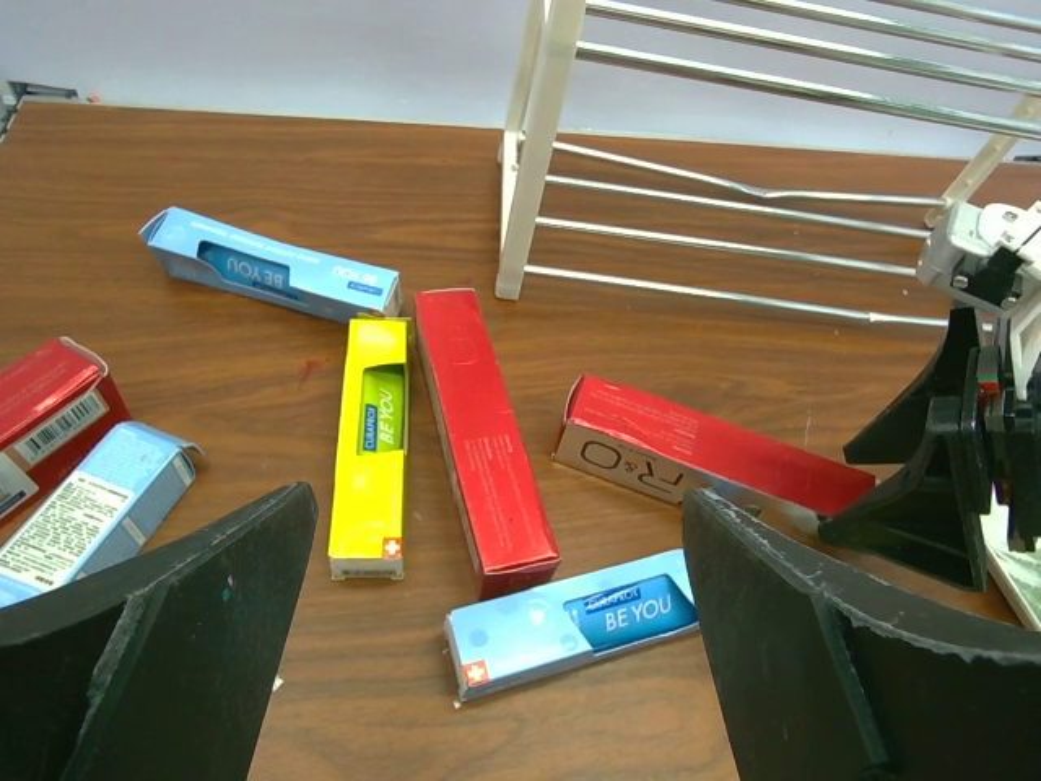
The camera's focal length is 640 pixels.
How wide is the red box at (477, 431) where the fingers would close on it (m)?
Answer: 0.042 m
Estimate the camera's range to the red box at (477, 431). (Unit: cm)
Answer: 35.1 cm
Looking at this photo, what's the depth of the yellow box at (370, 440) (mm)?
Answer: 354 mm
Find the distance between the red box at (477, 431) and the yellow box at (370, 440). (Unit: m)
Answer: 0.061 m
